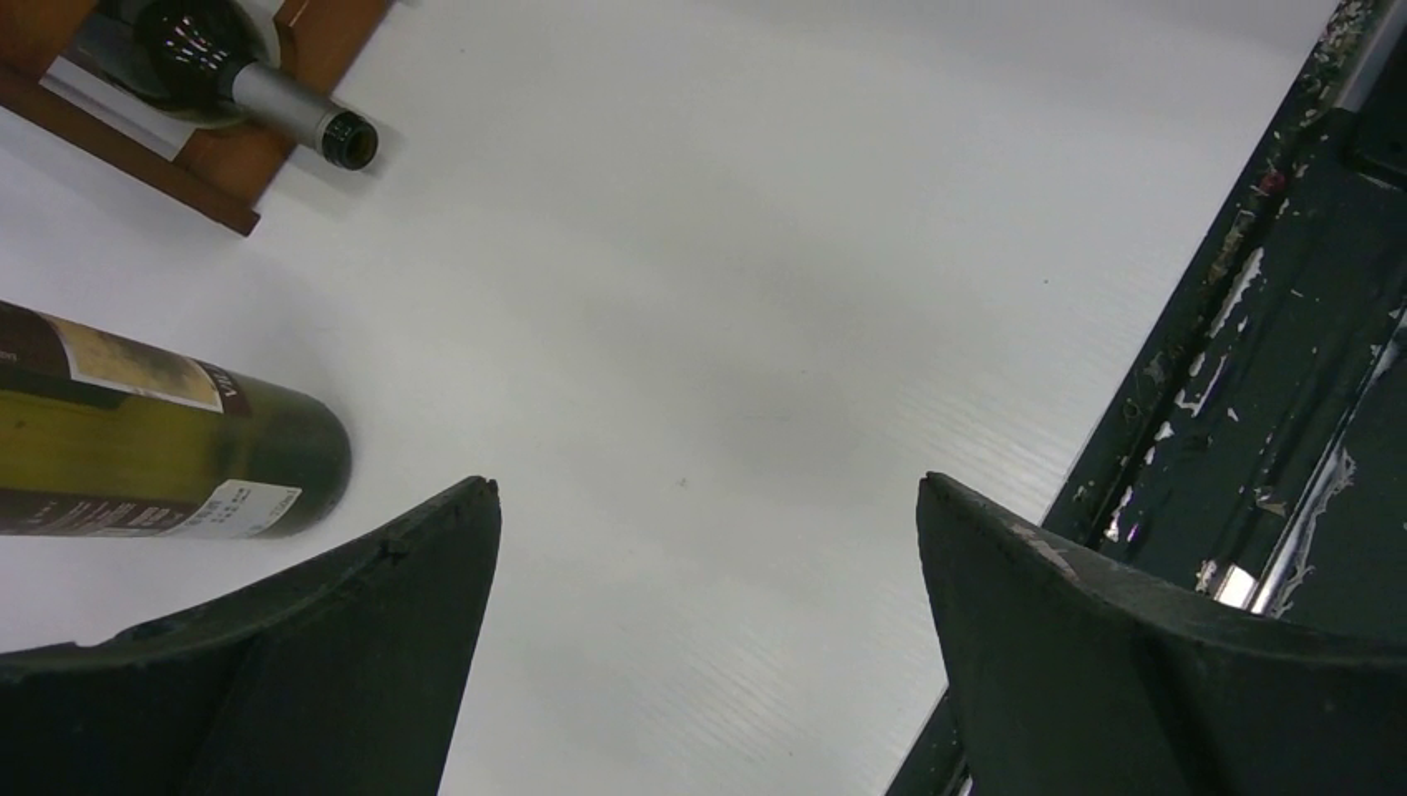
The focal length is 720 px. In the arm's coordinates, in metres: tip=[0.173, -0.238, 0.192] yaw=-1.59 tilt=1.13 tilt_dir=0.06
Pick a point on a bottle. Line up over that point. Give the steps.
Bottle: at (158, 446)
Going straight down, the gripper lands at: (778, 535)
Error right in the image: about -0.208 m
Error up in the image: about 0.027 m
Image right, in the arm's axes = (cos(yaw), sin(yaw)) = (cos(-1.59), sin(-1.59)) = (-0.019, -1.000)
Image up, in the arm's axes = (-sin(yaw), cos(yaw)) = (1.000, -0.019)
Move = error right * image right + error up * image up = -0.208 * (-0.019, -1.000) + 0.027 * (1.000, -0.019) = (0.031, 0.207) m
New position = tip + move = (0.173, -0.238) + (0.031, 0.207) = (0.204, -0.031) m
Distance to move = sqrt(0.031^2 + 0.207^2) = 0.209 m
Already lined up (within 0.02 m)? 0.209 >= 0.02, so no
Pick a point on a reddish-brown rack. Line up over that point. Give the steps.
Reddish-brown rack: at (226, 165)
Going straight down, the gripper lands at: (778, 535)
Error right in the image: about -0.283 m
Error up in the image: about 0.194 m
Image right, in the arm's axes = (cos(yaw), sin(yaw)) = (cos(-1.59), sin(-1.59)) = (-0.019, -1.000)
Image up, in the arm's axes = (-sin(yaw), cos(yaw)) = (1.000, -0.019)
Move = error right * image right + error up * image up = -0.283 * (-0.019, -1.000) + 0.194 * (1.000, -0.019) = (0.199, 0.279) m
New position = tip + move = (0.173, -0.238) + (0.199, 0.279) = (0.372, 0.041) m
Distance to move = sqrt(0.199^2 + 0.279^2) = 0.343 m
Already lined up (within 0.02 m)? 0.343 >= 0.02, so no
